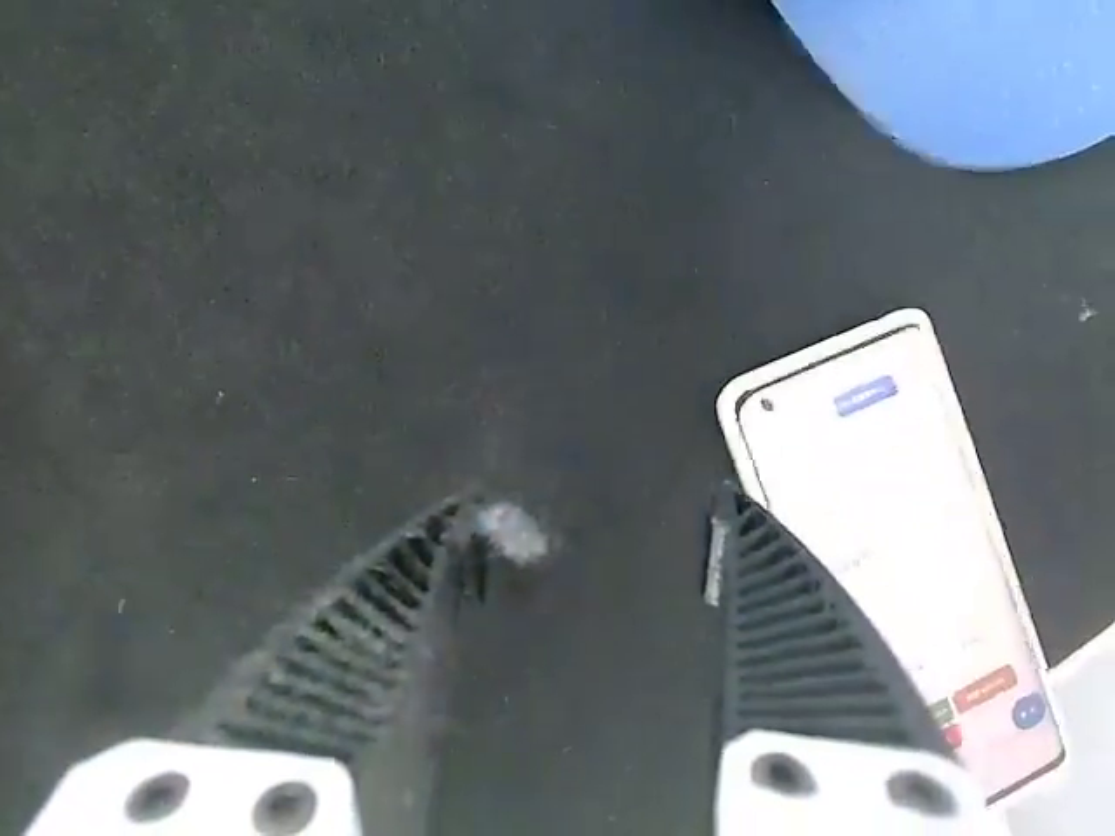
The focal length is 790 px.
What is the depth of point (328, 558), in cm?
22.4
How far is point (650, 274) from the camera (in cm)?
24.4
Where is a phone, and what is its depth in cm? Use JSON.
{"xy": [845, 434], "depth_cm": 25.3}
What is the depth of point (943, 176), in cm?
26.2
